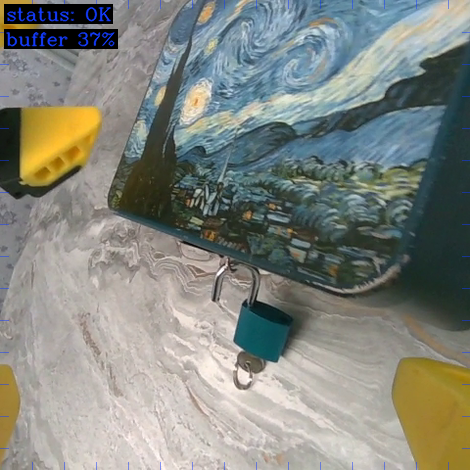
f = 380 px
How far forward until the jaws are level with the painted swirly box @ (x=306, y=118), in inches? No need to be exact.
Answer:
2 inches
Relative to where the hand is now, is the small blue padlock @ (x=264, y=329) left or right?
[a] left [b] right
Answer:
[b] right
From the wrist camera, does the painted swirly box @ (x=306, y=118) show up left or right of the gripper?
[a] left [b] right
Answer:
[b] right
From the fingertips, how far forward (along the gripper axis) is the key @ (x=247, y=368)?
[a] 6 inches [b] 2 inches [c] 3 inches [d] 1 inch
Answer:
[c] 3 inches
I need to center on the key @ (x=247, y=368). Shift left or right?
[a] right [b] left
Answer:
[a] right
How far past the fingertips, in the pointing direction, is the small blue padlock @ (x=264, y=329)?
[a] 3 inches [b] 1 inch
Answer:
[a] 3 inches
